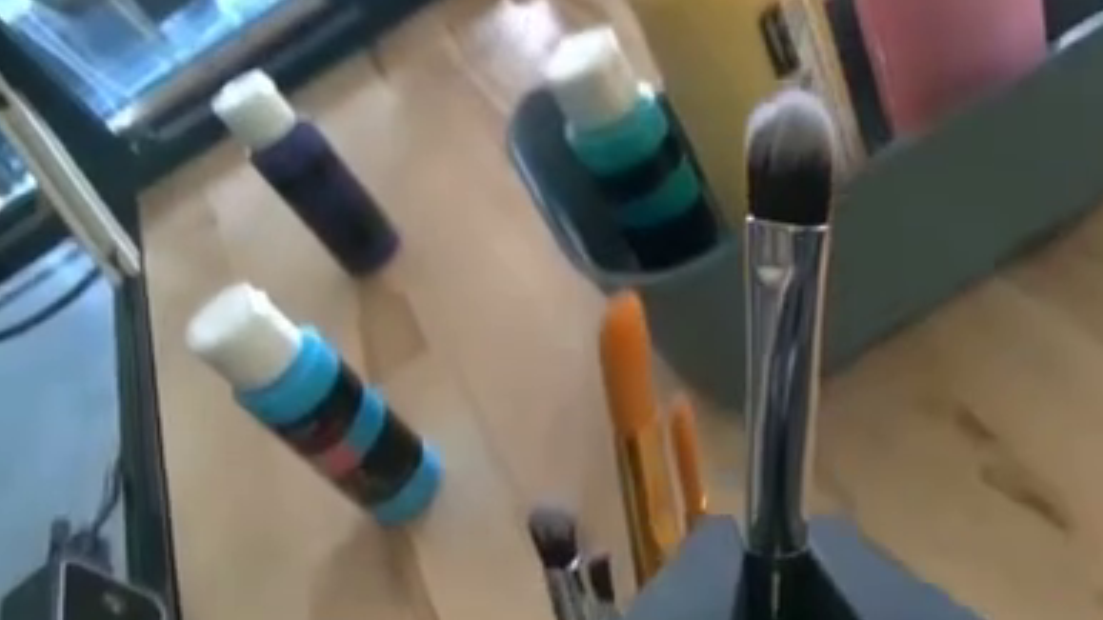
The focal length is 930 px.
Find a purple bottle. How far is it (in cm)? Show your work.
Position in the image: (318, 175)
Opposite edges: (280, 195), (333, 148)
Apparent size = √((333 - 280)² + (195 - 148)²) = 71 px
Physical size ≈ 3.3 cm
Distance = focal length × physical size / apparent size = 930 × 3.3 / 71 = 43.2 cm
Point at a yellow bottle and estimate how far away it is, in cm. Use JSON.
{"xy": [727, 18], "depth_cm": 23.2}
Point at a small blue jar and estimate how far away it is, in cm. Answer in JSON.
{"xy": [627, 147], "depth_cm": 31.0}
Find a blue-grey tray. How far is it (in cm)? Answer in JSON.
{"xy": [1061, 87], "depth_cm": 26.0}
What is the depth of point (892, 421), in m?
0.293
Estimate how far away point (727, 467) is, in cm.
30.4
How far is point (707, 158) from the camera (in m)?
0.275
